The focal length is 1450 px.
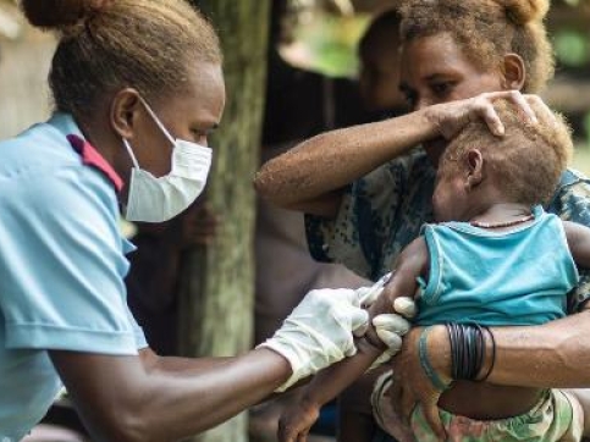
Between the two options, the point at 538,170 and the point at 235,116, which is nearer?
the point at 538,170

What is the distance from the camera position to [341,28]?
14415 millimetres

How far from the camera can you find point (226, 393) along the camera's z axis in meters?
2.59

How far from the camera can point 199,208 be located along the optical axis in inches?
184

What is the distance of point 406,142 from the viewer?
115 inches

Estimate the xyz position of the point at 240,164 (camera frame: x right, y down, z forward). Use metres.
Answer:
(-0.17, -0.18, 4.60)

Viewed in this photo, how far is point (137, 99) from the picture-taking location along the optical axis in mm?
2657

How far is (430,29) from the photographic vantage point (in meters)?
3.00

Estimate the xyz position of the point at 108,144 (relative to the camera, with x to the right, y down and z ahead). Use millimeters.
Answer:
(-346, -141, 2694)

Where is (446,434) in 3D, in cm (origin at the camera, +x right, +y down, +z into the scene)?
(29, 41, 280)

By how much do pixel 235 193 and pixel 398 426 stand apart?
1.84m

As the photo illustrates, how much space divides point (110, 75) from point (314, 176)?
0.56 meters

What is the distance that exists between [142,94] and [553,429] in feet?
3.42

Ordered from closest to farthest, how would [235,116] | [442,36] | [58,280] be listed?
[58,280] → [442,36] → [235,116]

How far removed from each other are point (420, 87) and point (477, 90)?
0.41ft

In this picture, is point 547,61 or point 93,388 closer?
point 93,388

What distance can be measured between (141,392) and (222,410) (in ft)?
0.59

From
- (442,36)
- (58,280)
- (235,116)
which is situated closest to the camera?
(58,280)

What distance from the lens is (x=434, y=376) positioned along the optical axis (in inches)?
106

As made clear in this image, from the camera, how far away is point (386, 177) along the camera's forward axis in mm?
3183

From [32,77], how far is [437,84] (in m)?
6.42

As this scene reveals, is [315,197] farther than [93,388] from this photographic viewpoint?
Yes

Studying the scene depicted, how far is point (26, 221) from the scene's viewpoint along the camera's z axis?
2468mm
